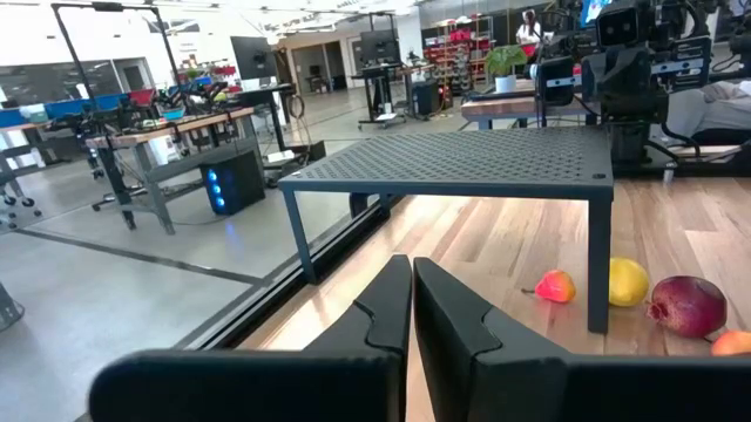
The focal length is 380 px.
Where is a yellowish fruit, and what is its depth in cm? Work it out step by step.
Position in the image: (629, 280)
Opposite edges: (628, 259), (628, 305)
Apparent size = 305 − 259 = 46 px
Actual size ≈ 4.2 cm
Distance = focal length × actual size / apparent size = 380 × 4.2 / 46 = 34.7 cm
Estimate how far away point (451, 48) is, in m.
3.820
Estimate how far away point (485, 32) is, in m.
3.676
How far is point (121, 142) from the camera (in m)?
1.925
